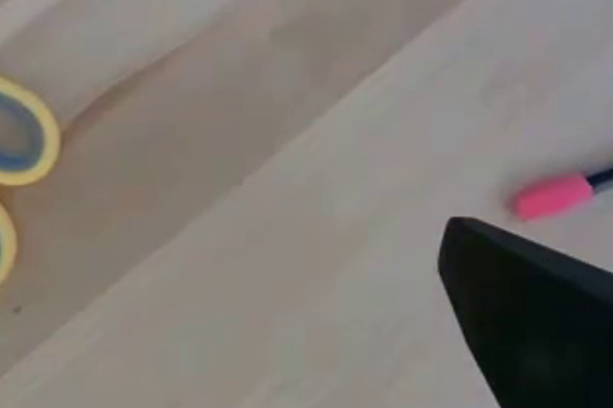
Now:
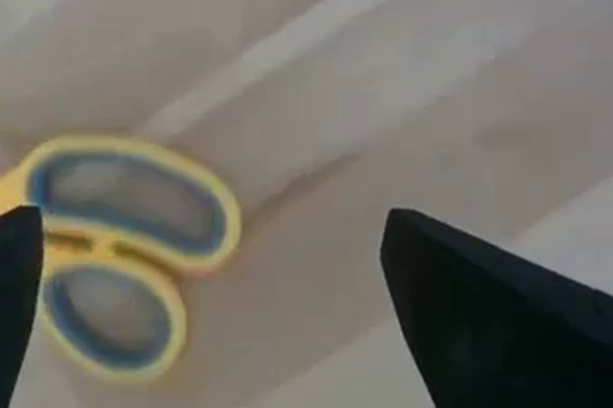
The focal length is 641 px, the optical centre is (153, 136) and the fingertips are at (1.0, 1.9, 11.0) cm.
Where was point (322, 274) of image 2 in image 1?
[141, 174]
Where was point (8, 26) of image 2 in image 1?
out of view
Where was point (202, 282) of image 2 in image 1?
[26, 196]
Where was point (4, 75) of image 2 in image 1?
out of view
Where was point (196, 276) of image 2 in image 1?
[18, 188]
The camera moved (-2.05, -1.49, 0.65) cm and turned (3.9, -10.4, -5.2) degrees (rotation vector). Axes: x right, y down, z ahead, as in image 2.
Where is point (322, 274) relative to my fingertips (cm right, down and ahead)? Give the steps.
In image 1: (141, 174)
Lens distortion: small
Without the rotation = (141, 174) rotated by (-3.9, 10.4, 5.2) degrees = (253, 223)
Shift in x = 253 - 322 = -69 px
Pixels from centre = 253 - 153 = 100 px
Depth = (focal length * move right - pixels from centre * move ahead) / shift = (641 * (-2.05) - 100 * 0.65) / (-69) = (-1314.05 - 65) / (-69) = -1379.05 / (-69) = 20.0 cm
Right of the camera = (x - centre x) * depth / focal length = (322 - 153) * 20.0 / 641 = 5.3 cm
Down from the camera = (y - centre y) * depth / focal length = (274 - 136) * 20.0 / 641 = 4.3 cm
From the fingertips = (right, down, depth) - fingertips = (5.3, 4.3, 20.0) - (1.0, 1.9, 11.0) = (4.3, 2.4, 9.0) cm
Between the fingers? no
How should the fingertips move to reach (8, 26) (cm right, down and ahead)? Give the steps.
In image 1: out of view, so can't triangulate
Estimated depth ≈ 20.7 cm
Right of the camera = (x - centre x) * depth / focal length = (8 - 153) * 20.7 / 641 = -4.7 cm
Down from the camera = (y - centre y) * depth / focal length = (26 - 136) * 20.7 / 641 = -3.6 cm
From the fingertips = (right, down, depth) - fingertips = (-4.7, -3.6, 20.7) - (1.0, 1.9, 11.0) = (-5.7, -5.5, 9.7) cm
Between the fingers? no
